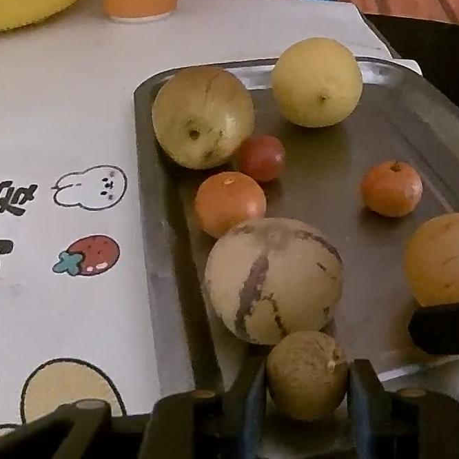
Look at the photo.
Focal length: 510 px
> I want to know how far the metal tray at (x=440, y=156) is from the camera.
About 30.7 cm from the camera.
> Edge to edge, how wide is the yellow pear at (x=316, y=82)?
About 5.5 cm.
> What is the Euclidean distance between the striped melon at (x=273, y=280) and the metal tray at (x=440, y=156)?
Around 18.0 cm, point to point.
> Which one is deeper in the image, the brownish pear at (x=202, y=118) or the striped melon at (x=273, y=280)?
I think the brownish pear.
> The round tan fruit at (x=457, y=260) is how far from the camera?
17.4 cm or so.
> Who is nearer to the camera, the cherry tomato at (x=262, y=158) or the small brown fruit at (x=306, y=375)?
Looks like the small brown fruit.
